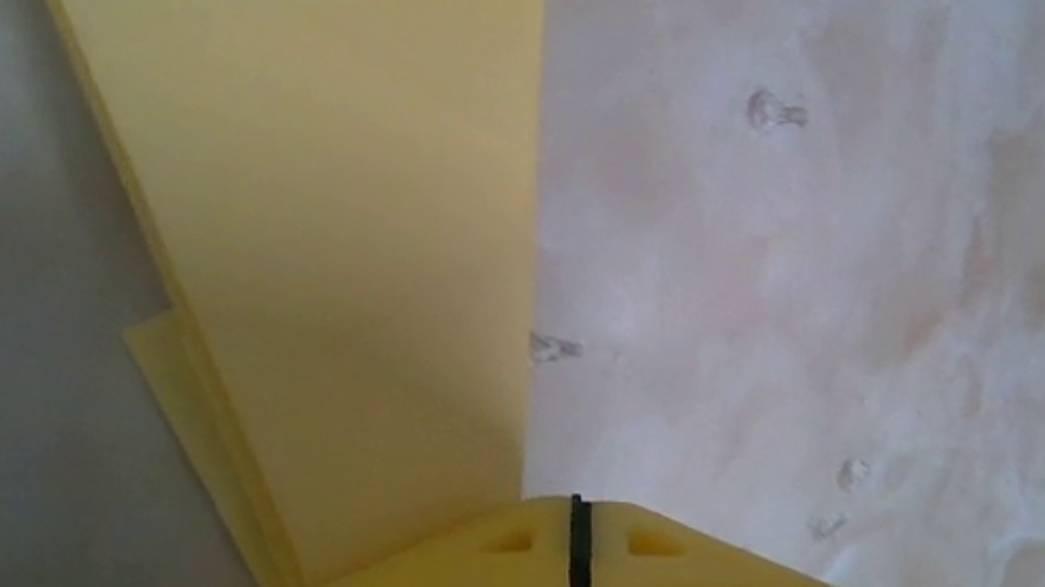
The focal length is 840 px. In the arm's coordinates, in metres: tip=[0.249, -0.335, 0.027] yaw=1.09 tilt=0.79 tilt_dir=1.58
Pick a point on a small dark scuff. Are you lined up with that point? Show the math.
Small dark scuff: pixel (543, 347)
Spot straight below the gripper: (512, 504)
Error right in the picture ~ 0.005 m
Error up in the picture ~ 0.019 m
Picture right, in the arm's axes = (cos(yaw), sin(yaw)) = (cos(1.09), sin(1.09)) = (0.462, 0.887)
Picture up, in the arm's axes = (-sin(yaw), cos(yaw)) = (-0.887, 0.462)
Move = error right * picture right + error up * picture up = 0.005 * (0.462, 0.887) + 0.019 * (-0.887, 0.462) = (-0.015, 0.013) m
New position = tip + move = (0.249, -0.335) + (-0.015, 0.013) = (0.234, -0.322) m
Length of the move = sqrt((-0.015)**2 + 0.013**2) = 0.01985 m
Lined up (within 0.02 m)? 0.01985 < 0.02, so yes
